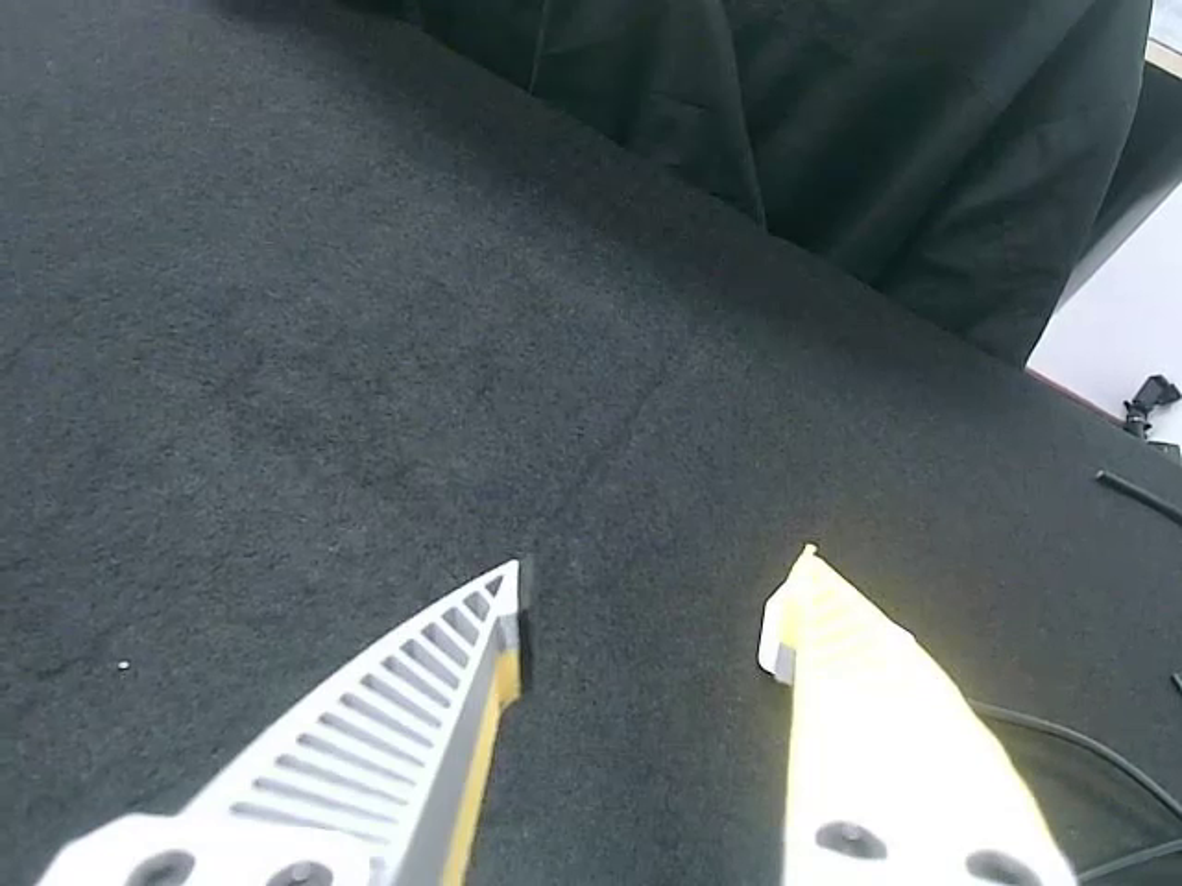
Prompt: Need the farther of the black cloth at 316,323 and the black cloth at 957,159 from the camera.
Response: The black cloth at 957,159, I'd say.

